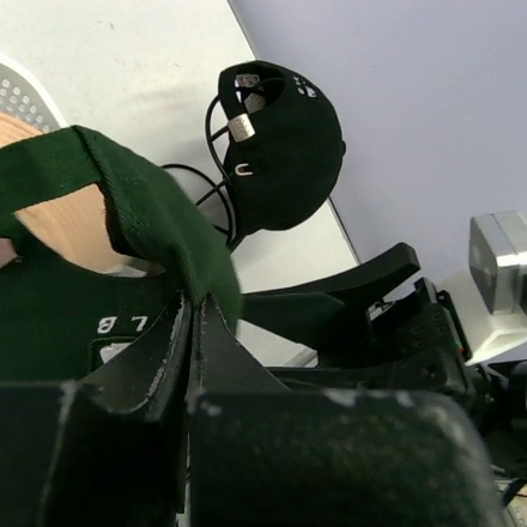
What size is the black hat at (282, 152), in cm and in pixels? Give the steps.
Real size: about 16.1 cm
Edge pixels: (265, 62), (297, 224)
Size in pixels = sqrt((297 - 265)^2 + (224 - 62)^2) = 165 px
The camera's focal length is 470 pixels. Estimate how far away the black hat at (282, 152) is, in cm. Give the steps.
Depth = focal length * real size / size in pixels = 470 * 16.1 / 165 = 45.9 cm
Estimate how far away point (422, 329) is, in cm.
26.0
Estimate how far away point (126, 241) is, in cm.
14.4
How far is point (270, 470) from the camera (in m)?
0.03
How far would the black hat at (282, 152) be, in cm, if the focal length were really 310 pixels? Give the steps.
Depth = focal length * real size / size in pixels = 310 * 16.1 / 165 = 30.2 cm
